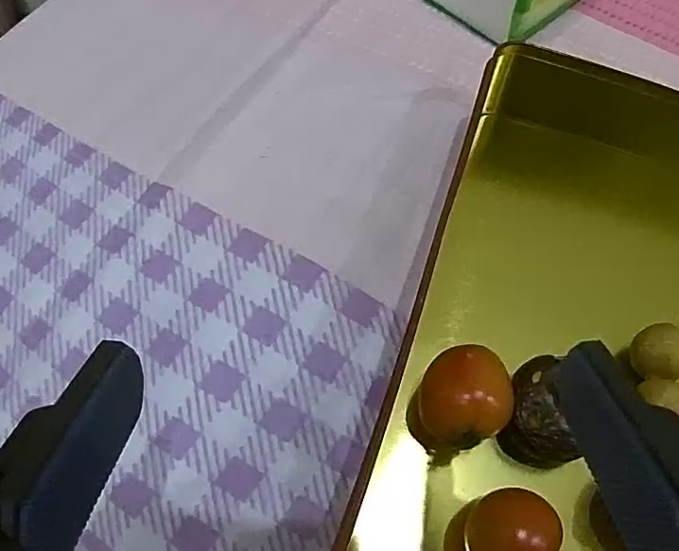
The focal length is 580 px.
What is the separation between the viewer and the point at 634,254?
0.768 feet

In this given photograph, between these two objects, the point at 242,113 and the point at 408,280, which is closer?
the point at 408,280

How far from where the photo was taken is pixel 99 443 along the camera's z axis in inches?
3.43

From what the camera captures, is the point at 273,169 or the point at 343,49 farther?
the point at 343,49

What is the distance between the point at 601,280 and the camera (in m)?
0.229

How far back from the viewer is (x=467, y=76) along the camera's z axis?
0.934 ft

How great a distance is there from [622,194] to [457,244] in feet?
0.293

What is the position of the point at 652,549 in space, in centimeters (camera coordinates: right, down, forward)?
(4.3, 4.1, 6.8)

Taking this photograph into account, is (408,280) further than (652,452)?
Yes

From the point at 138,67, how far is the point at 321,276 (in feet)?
0.515

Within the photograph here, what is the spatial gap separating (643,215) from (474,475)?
0.473 ft

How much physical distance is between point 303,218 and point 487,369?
9.9 centimetres

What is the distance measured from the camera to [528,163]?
256 millimetres

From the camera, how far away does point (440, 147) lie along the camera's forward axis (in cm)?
26.0

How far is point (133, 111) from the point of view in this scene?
0.265 meters

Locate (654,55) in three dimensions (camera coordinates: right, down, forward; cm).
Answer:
(19.9, -13.2, 30.8)

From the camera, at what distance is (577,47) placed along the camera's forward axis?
30.7cm

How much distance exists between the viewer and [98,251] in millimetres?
227

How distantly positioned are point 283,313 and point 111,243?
7.9 cm

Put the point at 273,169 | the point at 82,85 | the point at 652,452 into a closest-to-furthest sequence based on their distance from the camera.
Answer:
the point at 652,452 → the point at 273,169 → the point at 82,85

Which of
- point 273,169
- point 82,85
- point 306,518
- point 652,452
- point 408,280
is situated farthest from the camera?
point 82,85

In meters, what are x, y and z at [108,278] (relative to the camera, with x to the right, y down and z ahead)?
(-0.093, 0.003, 0.222)

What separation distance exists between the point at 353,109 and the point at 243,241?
0.088 meters
